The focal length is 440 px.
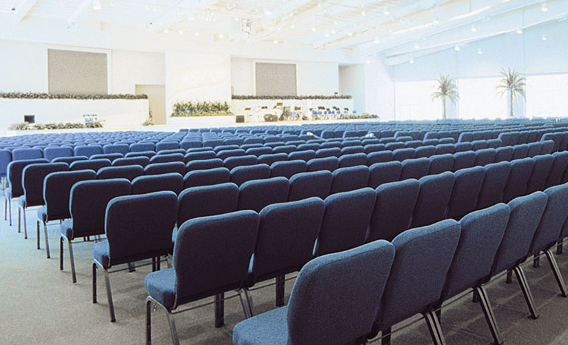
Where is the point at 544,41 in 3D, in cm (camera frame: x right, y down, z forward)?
(1390, -696, 2319)

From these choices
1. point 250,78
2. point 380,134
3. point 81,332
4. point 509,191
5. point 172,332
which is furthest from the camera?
point 250,78

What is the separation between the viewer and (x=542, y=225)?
2855 millimetres

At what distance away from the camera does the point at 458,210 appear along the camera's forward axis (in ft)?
12.8

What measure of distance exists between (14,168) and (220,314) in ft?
12.5

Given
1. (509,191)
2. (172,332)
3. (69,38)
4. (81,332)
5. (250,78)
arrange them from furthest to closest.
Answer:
1. (250,78)
2. (69,38)
3. (509,191)
4. (81,332)
5. (172,332)

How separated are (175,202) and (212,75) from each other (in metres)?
23.3

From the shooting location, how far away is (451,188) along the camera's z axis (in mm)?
3699

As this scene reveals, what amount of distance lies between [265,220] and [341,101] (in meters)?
29.5

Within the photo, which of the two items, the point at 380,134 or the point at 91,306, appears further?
the point at 380,134

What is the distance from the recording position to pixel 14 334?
2.70 m

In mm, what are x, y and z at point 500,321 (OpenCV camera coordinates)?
(1399, 962, 2818)

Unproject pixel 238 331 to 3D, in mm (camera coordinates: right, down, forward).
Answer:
(-205, 712, 1949)

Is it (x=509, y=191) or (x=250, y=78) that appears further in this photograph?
(x=250, y=78)

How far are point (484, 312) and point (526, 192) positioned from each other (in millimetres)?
2792

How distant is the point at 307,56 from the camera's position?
2902 centimetres

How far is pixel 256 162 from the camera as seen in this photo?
529cm

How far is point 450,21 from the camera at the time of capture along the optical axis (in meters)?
22.3

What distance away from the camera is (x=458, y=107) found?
90.1 ft

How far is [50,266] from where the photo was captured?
4.03 metres

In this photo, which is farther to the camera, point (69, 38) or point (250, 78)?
point (250, 78)

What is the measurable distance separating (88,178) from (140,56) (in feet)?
71.2

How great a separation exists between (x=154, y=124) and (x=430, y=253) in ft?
82.7
